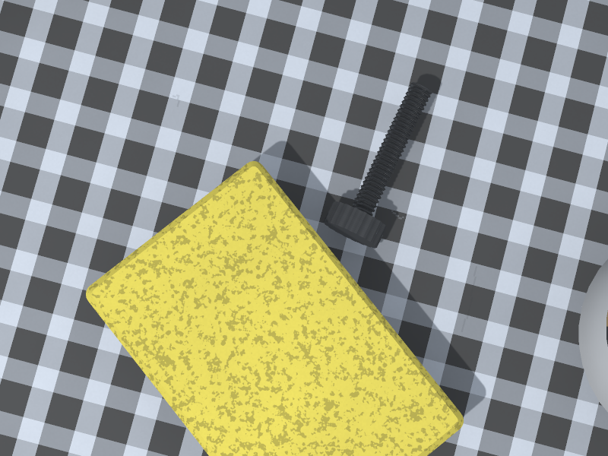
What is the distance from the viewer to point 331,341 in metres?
0.45

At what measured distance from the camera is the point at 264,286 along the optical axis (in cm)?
45.5

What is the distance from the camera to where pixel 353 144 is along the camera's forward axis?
0.49 meters

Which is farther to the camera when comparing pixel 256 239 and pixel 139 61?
pixel 139 61

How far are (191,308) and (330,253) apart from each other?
0.05 meters

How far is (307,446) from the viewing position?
0.45 m

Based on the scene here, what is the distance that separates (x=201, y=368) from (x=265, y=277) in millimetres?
34

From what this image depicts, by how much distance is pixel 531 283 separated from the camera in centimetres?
48.4

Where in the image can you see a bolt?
(378,175)

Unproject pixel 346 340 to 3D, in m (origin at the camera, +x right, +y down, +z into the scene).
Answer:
(0.013, 0.035, 0.454)

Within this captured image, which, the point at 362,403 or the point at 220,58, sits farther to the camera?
the point at 220,58

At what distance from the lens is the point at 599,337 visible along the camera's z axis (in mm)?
452

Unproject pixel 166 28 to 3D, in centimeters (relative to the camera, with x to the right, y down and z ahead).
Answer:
(-4.6, -6.7, 49.1)

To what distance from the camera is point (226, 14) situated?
0.49 meters

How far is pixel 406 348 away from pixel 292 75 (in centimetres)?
10.1

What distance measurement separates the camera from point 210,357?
45.2cm

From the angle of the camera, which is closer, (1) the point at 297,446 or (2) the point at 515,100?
(1) the point at 297,446

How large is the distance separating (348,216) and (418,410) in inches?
2.56
